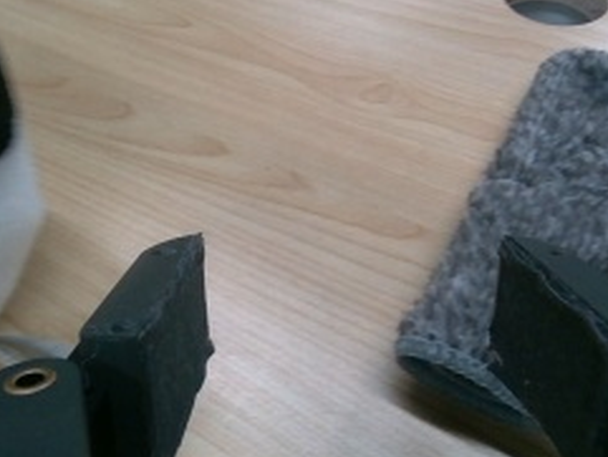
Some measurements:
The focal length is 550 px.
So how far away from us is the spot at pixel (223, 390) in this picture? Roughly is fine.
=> ~0.16 meters
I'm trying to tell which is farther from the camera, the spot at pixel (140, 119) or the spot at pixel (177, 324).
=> the spot at pixel (140, 119)
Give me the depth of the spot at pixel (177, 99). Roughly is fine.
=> ~0.24 meters
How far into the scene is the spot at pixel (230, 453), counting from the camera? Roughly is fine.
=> ~0.15 meters
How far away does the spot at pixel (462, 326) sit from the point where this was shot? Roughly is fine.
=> ~0.14 meters
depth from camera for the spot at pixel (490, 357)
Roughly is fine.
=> ~0.13 meters
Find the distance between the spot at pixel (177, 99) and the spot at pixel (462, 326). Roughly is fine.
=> ~0.16 meters
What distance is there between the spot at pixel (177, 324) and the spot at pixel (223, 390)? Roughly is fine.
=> ~0.08 meters
